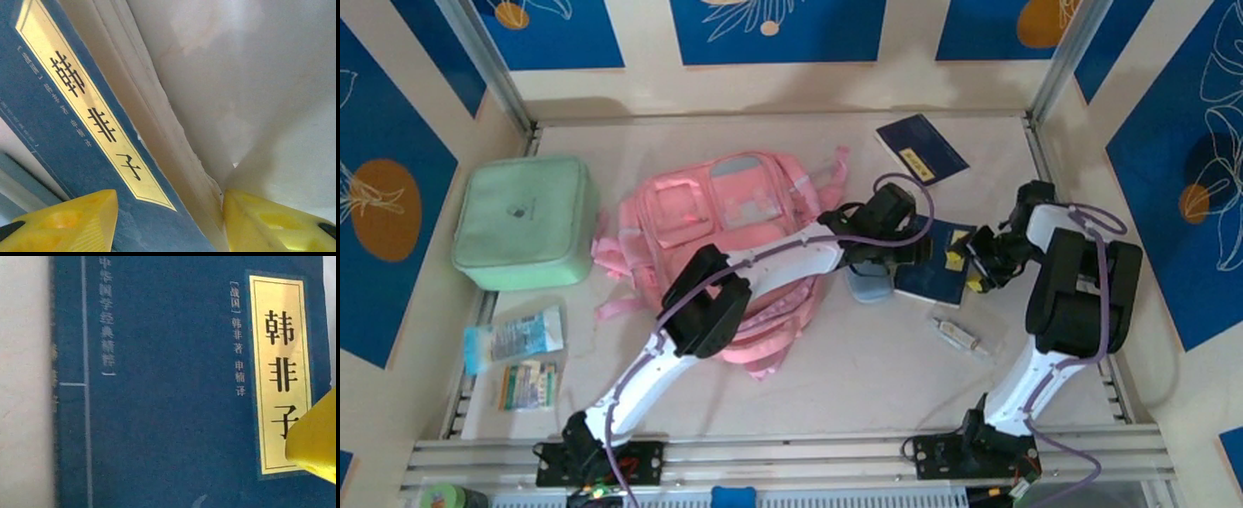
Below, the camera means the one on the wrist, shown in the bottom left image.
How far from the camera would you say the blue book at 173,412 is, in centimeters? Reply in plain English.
The depth of the blue book at 173,412 is 13.6 centimeters.

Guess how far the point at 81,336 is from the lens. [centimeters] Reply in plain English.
Relative to the camera, the point at 81,336 sits at a depth of 12.6 centimeters.

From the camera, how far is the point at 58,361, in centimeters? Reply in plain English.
Along the camera's viewing axis, the point at 58,361 is 12.1 centimeters out.

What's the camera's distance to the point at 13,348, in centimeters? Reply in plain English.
The z-distance from the camera to the point at 13,348 is 11.9 centimeters.

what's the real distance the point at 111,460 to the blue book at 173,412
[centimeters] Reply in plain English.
The distance from the point at 111,460 to the blue book at 173,412 is 3.0 centimeters.

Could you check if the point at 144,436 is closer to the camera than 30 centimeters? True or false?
true

